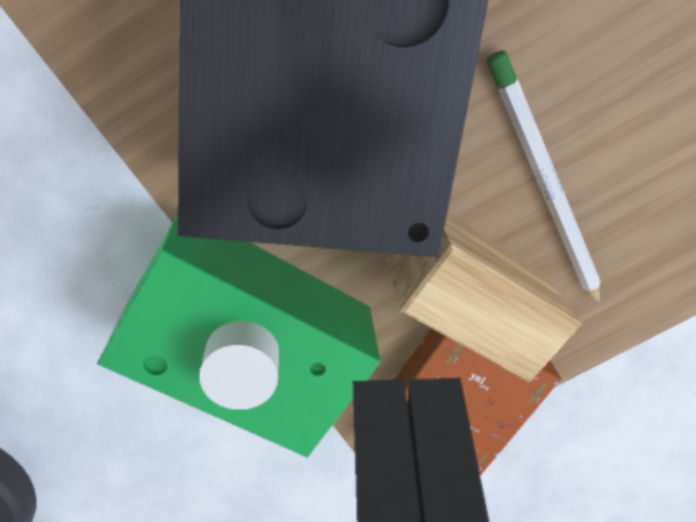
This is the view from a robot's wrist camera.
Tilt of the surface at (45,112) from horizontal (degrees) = 0
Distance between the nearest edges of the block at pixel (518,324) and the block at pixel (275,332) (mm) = 26
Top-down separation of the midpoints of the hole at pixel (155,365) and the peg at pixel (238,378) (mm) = 36
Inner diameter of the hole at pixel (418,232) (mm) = 7
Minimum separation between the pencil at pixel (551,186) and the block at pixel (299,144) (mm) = 24
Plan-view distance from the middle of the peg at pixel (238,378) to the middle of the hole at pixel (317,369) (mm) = 33
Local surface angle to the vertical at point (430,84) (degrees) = 90
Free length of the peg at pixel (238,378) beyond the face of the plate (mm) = 18
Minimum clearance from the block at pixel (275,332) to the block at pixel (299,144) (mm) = 20
